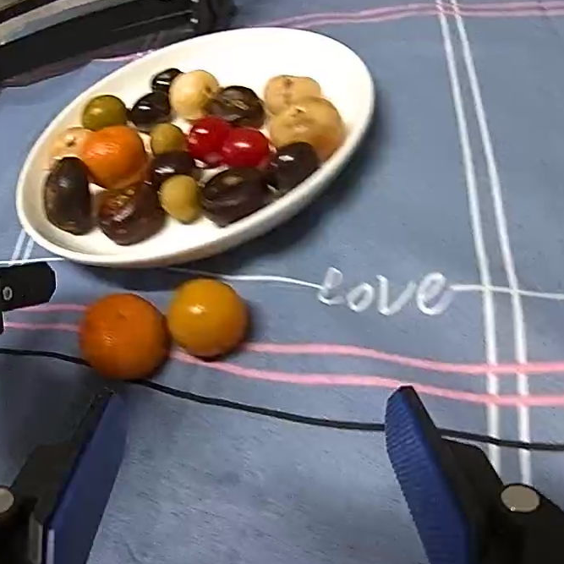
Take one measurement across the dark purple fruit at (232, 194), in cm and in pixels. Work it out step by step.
True span ~ 3.8 cm
Opposite edges: (203, 209), (264, 179)
Apparent span = sqrt((264 - 203)**2 + (209 - 179)**2) = 68 px
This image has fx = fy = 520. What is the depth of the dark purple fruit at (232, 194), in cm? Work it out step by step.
Depth = focal length * true span / apparent span = 520 * 3.8 / 68 = 29.1 cm
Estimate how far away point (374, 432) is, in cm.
20.6
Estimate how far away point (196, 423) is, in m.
0.23
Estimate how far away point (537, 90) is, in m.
0.30
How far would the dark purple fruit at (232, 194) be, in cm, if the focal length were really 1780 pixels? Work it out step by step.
Depth = focal length * true span / apparent span = 1780 * 3.8 / 68 = 99.5 cm
